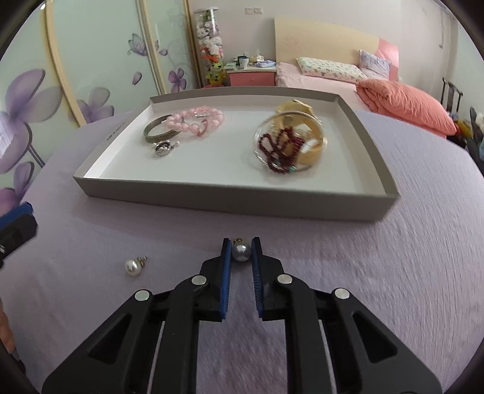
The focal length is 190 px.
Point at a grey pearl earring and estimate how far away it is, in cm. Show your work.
Pixel: (241, 252)
Opposite edges: (241, 238), (241, 262)
Apparent size = 262 - 238 = 24 px
True size ≈ 1.6 cm
Distance = focal length × true size / apparent size = 190 × 1.6 / 24 = 12.7 cm
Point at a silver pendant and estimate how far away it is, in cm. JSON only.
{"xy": [163, 149], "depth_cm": 20.8}
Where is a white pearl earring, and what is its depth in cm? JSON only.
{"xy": [134, 267], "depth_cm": 11.5}
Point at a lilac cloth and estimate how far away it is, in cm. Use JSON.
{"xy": [393, 273], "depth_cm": 10.0}
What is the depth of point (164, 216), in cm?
15.2
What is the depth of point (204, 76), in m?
1.769
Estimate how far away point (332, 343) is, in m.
0.052
